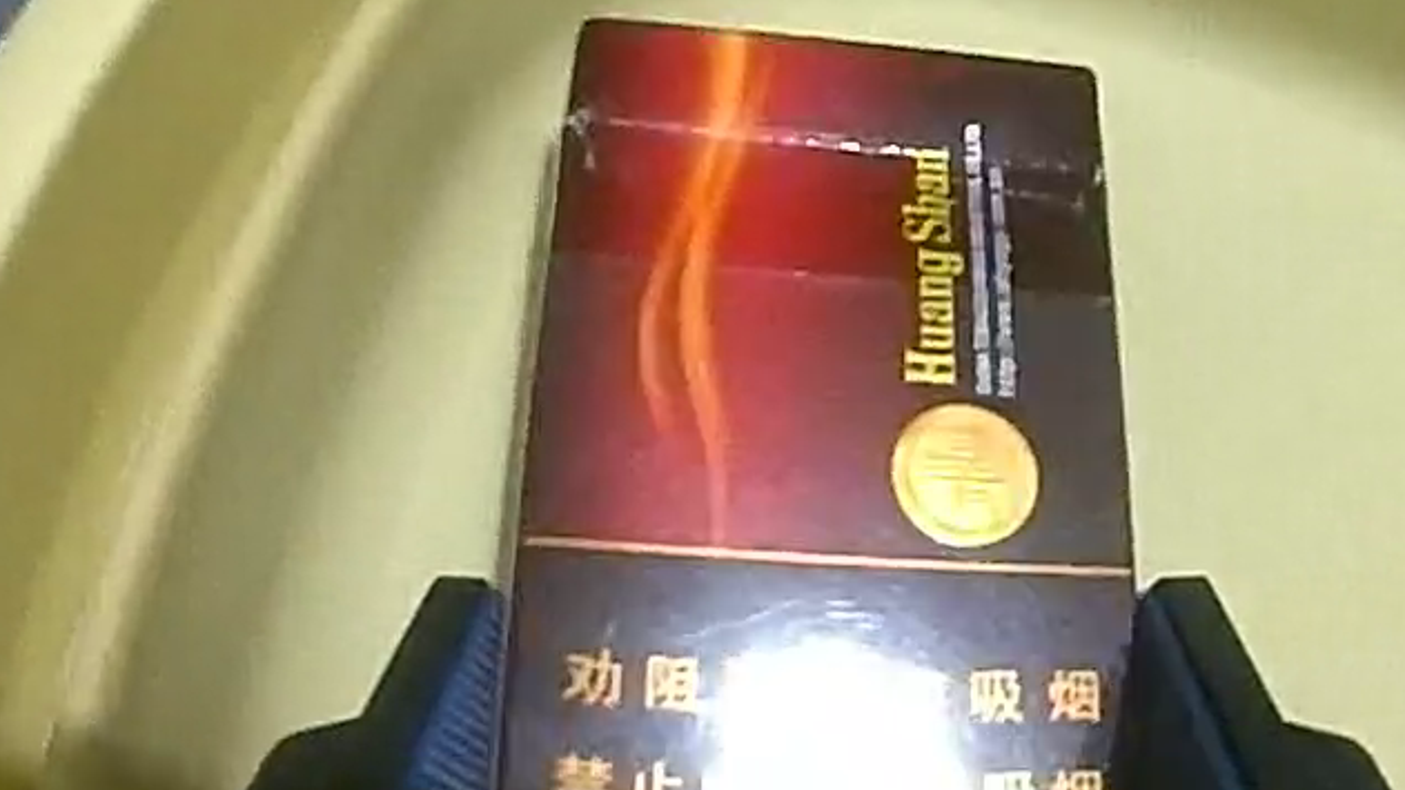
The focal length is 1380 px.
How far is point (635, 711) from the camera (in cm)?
11.8
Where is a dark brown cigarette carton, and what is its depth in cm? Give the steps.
Pixel: (820, 590)
Endpoints: (522, 468), (1127, 503)
Apparent size = sqrt((1127 - 522)**2 + (503 - 468)**2) = 606 px
True size ~ 5.9 cm
Depth = focal length * true size / apparent size = 1380 * 5.9 / 606 = 13.4 cm
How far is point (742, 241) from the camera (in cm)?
13.8
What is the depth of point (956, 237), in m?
0.142
